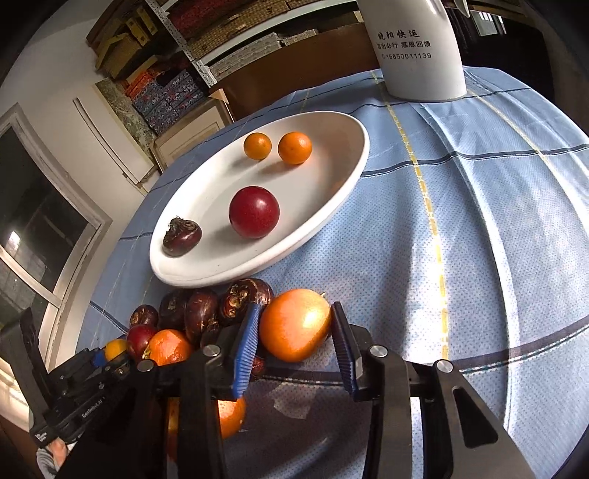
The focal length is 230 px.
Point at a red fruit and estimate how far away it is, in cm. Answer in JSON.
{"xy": [254, 210], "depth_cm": 16.4}
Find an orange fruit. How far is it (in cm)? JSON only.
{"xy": [293, 328], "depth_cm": 10.5}
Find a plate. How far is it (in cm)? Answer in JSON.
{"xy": [309, 192], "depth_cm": 19.9}
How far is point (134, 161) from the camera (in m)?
1.13
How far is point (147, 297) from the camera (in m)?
0.23
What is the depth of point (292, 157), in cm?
21.9
